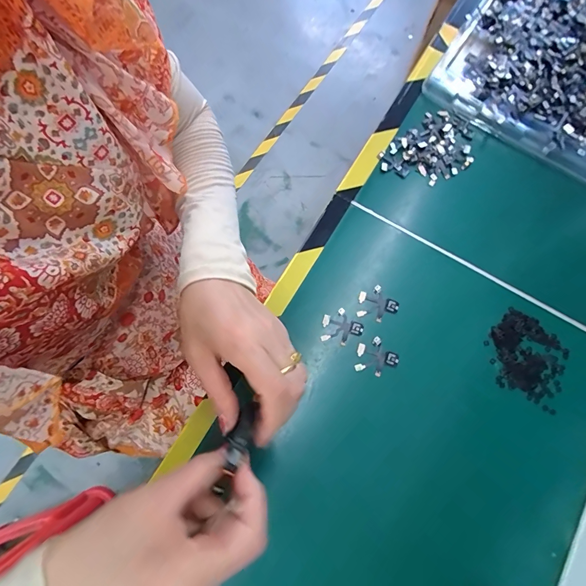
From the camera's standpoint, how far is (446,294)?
305 mm

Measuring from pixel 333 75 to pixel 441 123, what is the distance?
1.312 metres

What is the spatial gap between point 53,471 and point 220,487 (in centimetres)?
104.6

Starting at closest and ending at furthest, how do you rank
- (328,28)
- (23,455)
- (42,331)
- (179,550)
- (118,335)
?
(179,550) < (42,331) < (118,335) < (23,455) < (328,28)

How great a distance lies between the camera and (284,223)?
1.180m

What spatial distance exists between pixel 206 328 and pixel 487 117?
13.66 inches

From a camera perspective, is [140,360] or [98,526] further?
[140,360]

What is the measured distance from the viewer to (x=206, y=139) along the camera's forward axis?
12.92 inches

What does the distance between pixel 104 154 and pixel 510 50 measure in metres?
0.410

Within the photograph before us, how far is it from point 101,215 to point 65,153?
0.138 feet

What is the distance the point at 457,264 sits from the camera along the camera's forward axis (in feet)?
1.023

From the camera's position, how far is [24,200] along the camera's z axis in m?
0.193

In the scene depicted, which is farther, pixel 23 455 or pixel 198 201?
pixel 23 455

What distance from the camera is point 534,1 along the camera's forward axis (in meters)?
0.373

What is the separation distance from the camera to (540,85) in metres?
0.349

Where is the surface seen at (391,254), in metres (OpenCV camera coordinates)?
(0.093, -0.036, 0.314)

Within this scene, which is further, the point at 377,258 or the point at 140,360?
the point at 140,360

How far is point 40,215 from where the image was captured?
7.95 inches

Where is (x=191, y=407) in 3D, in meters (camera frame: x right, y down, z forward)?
(-0.128, 0.145, 0.422)

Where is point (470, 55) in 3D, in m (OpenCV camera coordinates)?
(0.190, -0.255, 0.358)

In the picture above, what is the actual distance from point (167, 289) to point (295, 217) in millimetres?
815

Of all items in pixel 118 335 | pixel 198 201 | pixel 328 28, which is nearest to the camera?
pixel 198 201

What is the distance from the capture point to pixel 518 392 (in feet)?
0.935
